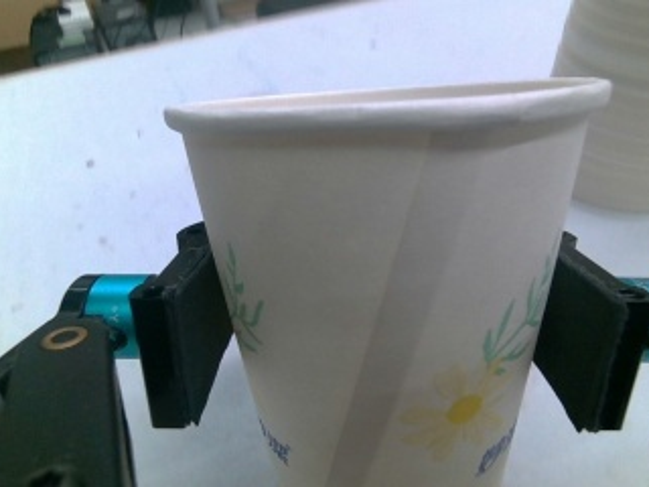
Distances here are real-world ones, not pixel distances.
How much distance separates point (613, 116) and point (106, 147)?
24.3 cm

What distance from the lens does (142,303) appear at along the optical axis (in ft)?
0.233

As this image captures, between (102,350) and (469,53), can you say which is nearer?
(102,350)

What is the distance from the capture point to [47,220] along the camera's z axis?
201mm

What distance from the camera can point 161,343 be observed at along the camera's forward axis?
72 millimetres

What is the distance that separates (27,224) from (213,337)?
164 mm

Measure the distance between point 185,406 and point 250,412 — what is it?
0.059 meters

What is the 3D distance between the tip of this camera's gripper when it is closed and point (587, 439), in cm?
7.6

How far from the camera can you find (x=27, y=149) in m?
0.250

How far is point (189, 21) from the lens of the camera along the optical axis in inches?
83.58

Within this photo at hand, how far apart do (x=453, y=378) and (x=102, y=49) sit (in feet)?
4.970

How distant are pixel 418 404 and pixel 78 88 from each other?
329 mm

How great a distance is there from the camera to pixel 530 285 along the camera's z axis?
0.064 m

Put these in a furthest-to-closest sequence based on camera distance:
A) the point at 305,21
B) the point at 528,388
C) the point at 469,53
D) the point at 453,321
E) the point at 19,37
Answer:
the point at 19,37
the point at 305,21
the point at 469,53
the point at 528,388
the point at 453,321

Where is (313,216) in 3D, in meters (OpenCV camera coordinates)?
(-0.001, -0.003, 0.055)

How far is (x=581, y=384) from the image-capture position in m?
0.073

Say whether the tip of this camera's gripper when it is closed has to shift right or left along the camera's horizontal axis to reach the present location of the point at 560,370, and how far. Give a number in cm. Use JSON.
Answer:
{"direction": "right", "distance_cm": 3.1}

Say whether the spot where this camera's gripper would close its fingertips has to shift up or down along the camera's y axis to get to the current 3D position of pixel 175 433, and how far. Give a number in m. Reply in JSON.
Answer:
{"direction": "down", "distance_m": 0.047}

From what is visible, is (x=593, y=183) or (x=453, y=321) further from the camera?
(x=593, y=183)

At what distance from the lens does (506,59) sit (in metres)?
0.295

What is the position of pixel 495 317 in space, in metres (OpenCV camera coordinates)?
(0.024, 0.011, 0.062)

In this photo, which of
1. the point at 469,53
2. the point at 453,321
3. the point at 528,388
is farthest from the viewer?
the point at 469,53

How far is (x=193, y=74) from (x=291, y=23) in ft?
0.369

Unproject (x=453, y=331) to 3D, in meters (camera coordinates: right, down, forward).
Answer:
(0.018, 0.012, 0.061)

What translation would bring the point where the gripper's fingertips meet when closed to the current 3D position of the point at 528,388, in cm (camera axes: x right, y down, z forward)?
(4.9, 3.6, 1.5)

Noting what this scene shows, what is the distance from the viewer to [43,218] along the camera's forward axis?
203mm
